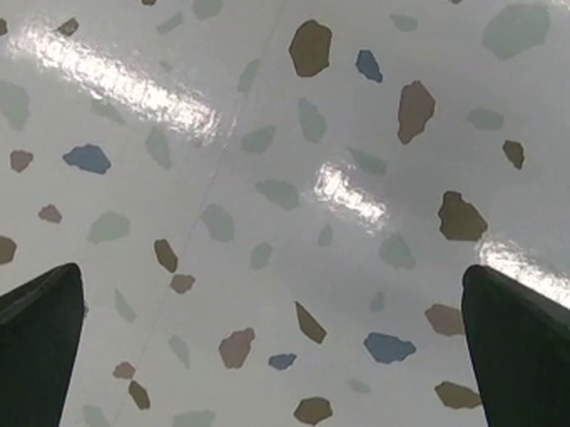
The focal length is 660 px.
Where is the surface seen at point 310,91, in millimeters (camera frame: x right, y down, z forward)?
(9, -42, 226)

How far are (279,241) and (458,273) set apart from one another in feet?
0.21

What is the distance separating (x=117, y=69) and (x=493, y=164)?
0.14 metres

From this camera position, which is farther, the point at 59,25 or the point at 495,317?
the point at 59,25

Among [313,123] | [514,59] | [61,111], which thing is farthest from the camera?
[61,111]

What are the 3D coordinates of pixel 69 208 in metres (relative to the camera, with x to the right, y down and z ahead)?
(-0.086, -0.002, 0.261)

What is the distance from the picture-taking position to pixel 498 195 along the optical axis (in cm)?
22.3

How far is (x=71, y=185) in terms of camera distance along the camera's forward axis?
258 mm

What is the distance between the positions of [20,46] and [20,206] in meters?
0.06

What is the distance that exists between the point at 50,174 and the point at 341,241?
11.8cm

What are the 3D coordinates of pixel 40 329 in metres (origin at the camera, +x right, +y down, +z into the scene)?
(-0.046, 0.022, 0.123)

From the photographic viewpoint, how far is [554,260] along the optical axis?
0.23m

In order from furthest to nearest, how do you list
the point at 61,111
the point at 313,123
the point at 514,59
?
the point at 61,111 > the point at 313,123 > the point at 514,59

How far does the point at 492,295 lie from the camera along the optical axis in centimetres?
13.2

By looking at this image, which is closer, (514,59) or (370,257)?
(514,59)

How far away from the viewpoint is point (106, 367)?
28.0 centimetres

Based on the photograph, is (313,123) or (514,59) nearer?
(514,59)

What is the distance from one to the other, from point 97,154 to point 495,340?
0.568 feet

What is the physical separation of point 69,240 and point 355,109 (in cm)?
12.7

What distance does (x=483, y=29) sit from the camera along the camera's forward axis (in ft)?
0.68

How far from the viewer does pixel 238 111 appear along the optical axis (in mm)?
234

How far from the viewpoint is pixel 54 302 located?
0.427 feet

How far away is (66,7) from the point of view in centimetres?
23.7
